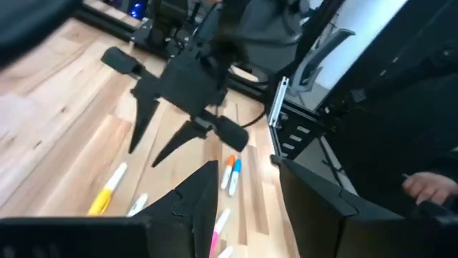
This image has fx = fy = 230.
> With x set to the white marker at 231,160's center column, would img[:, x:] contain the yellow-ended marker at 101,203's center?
no
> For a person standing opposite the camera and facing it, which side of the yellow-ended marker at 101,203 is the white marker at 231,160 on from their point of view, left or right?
left
